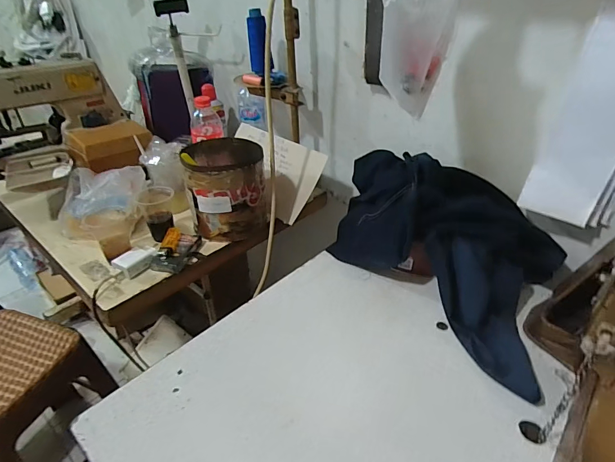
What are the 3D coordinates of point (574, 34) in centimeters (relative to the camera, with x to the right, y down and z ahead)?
(35.0, -25.7, 49.5)

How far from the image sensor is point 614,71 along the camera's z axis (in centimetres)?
48.2

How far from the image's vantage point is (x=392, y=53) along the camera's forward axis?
0.448 m

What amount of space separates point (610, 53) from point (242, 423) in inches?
24.93

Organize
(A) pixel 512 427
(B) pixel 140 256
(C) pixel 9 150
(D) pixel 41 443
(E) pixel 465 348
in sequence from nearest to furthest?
(A) pixel 512 427 < (E) pixel 465 348 < (B) pixel 140 256 < (C) pixel 9 150 < (D) pixel 41 443

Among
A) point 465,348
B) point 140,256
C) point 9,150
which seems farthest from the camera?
point 9,150

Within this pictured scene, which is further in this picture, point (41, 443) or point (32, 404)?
point (41, 443)

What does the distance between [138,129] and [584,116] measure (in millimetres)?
912

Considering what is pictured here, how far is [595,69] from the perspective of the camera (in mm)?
493

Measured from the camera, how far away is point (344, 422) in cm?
42.2

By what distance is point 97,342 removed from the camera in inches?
53.67

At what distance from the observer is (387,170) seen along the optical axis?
642 millimetres

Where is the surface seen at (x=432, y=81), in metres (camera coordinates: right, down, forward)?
(0.158, -0.189, 0.480)

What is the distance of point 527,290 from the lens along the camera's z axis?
588 mm

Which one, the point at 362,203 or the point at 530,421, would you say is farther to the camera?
the point at 362,203

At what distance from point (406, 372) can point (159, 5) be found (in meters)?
0.952

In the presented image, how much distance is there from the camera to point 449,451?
0.399 metres

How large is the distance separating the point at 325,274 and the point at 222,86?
683mm

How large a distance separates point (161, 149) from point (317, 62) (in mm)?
371

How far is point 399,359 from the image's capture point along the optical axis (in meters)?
0.494

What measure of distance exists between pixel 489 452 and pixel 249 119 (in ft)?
2.650

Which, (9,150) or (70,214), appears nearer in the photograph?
(70,214)

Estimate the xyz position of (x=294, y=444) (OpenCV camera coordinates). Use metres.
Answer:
(-0.013, 0.224, 0.398)
